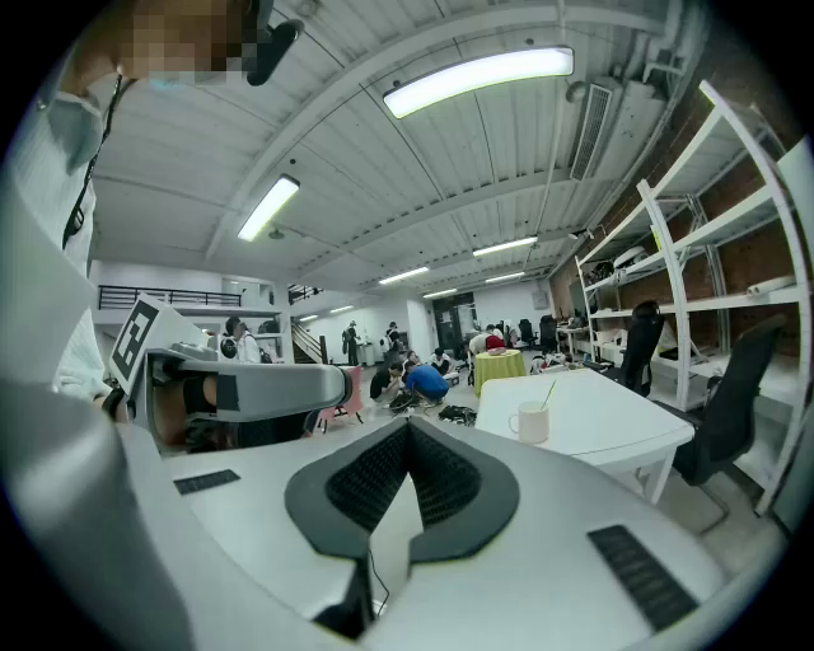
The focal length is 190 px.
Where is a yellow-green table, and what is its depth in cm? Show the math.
Pixel: (499, 365)
Edge pixels: (474, 377), (522, 355)
Span in the image = sqrt((522 - 474)**2 + (377 - 355)**2) = 53 px
True span ~ 68.7 cm
Distance = focal length * true span / span in the image = 190 * 68.7 / 53 = 246.3 cm
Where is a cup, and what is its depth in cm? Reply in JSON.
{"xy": [531, 421], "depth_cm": 44.4}
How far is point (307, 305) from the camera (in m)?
5.01
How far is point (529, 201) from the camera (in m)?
2.54
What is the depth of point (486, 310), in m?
5.76
